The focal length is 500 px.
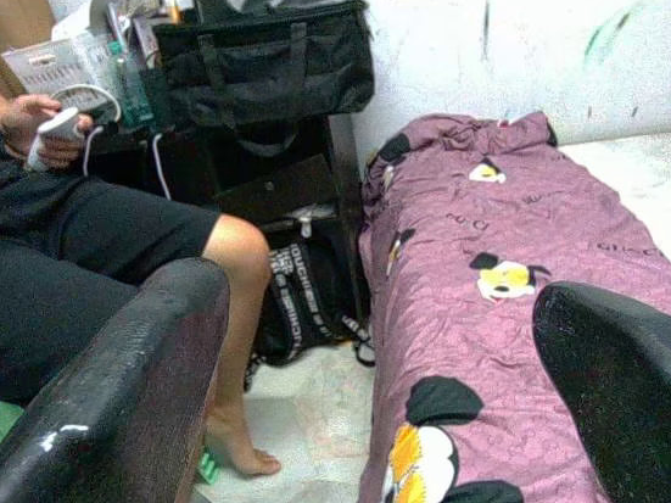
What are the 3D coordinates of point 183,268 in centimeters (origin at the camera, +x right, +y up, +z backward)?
(-2.8, -0.3, -9.3)

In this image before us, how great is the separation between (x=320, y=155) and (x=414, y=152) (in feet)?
1.133

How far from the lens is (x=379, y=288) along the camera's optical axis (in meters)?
1.176

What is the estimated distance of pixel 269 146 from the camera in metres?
1.080

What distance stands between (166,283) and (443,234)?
0.908 metres

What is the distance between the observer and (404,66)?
4.543 ft

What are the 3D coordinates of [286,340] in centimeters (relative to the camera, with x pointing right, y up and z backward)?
(-12.5, -23.2, -129.2)

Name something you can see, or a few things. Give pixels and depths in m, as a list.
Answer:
- seated person [70, 249]: 0.764 m
- black bag [266, 52]: 1.003 m

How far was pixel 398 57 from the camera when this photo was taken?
1.378 m

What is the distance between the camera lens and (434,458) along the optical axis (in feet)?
1.698

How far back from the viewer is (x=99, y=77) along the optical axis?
1.234m

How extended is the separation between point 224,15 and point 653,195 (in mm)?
1133

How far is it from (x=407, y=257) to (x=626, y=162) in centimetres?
68.1

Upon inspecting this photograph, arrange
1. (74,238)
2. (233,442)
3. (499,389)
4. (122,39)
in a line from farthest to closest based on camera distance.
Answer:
(122,39)
(233,442)
(74,238)
(499,389)

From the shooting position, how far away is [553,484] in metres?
0.441

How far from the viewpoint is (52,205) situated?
0.755 m

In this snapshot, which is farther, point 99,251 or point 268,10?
point 268,10

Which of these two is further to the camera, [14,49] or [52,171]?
[14,49]
